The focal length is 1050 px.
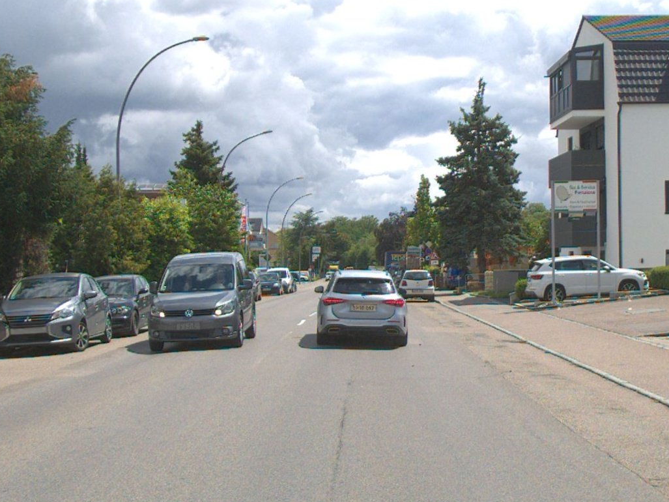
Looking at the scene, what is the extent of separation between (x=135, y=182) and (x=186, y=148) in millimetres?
38588

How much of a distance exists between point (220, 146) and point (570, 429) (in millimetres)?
70763

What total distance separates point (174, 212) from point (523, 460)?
41877 millimetres

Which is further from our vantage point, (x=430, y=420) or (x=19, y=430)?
(x=430, y=420)

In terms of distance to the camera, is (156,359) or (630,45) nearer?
(156,359)

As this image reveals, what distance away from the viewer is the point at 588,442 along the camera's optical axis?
30.3ft

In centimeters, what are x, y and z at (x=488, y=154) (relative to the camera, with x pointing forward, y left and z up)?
(6490, -955, 573)

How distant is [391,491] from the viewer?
7.29m

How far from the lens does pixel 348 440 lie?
9457 mm

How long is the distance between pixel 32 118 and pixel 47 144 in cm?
202

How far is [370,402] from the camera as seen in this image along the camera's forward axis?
39.8 ft

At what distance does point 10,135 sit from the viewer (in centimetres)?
2516

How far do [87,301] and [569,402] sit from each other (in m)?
11.8

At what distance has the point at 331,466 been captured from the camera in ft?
26.8

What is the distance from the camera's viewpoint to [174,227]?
49182 millimetres

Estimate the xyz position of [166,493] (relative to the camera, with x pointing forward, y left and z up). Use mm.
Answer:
(7267, 1153, -1586)

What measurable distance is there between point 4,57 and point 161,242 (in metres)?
21.6

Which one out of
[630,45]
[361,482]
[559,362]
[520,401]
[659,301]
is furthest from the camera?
[630,45]

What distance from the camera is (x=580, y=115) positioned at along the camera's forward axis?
46698mm

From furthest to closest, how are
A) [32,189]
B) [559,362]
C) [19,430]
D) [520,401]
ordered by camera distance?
1. [32,189]
2. [559,362]
3. [520,401]
4. [19,430]

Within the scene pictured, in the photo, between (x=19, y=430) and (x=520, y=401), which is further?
(x=520, y=401)

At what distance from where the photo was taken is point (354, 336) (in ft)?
66.9

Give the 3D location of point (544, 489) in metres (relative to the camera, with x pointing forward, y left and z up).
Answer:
(7.37, -1.49, -1.61)
